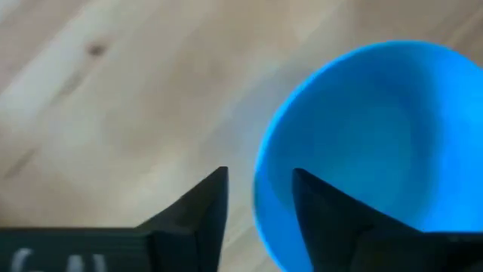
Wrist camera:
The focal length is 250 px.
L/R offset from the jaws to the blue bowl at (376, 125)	6.8 cm right
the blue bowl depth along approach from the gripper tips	4.1 cm
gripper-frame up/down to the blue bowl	1.4 cm up
